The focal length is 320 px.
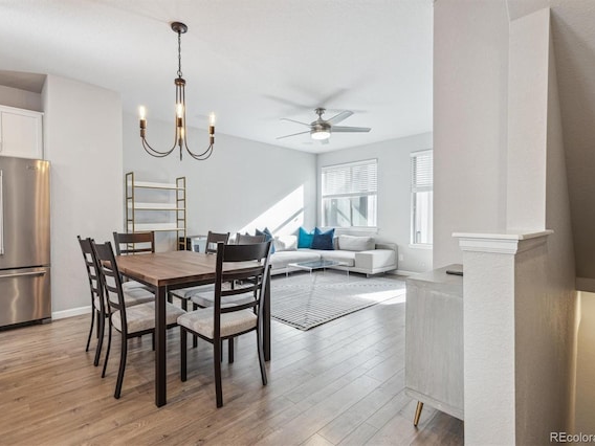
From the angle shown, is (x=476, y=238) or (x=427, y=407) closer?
(x=476, y=238)

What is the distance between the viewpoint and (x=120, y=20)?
7.98 feet

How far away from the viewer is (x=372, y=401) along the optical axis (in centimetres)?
200

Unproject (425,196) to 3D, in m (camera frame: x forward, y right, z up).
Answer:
(6.06, 2.39, 0.50)

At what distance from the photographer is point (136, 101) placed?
416 cm

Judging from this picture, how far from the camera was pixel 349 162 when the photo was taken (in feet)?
23.4

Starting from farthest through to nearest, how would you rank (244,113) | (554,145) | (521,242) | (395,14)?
1. (244,113)
2. (395,14)
3. (554,145)
4. (521,242)

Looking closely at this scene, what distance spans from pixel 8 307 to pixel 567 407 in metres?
4.76

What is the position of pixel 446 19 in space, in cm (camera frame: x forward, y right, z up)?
(242, 111, 152)

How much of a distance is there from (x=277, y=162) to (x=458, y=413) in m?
5.89

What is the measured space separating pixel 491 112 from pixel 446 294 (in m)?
1.42

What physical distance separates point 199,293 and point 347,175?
5.26m

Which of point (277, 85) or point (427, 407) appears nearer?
point (427, 407)

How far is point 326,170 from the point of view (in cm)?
766

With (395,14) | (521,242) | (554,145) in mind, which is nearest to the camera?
(521,242)

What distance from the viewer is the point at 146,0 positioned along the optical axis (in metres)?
2.21

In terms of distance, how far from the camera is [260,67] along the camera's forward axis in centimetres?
327

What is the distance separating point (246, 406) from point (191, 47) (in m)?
2.95

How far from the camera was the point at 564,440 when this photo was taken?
193 centimetres

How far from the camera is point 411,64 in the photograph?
10.7 ft

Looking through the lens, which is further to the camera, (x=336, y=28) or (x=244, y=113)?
(x=244, y=113)

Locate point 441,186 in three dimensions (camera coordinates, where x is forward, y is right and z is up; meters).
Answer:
(2.52, 1.11, 0.28)

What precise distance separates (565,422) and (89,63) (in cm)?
484
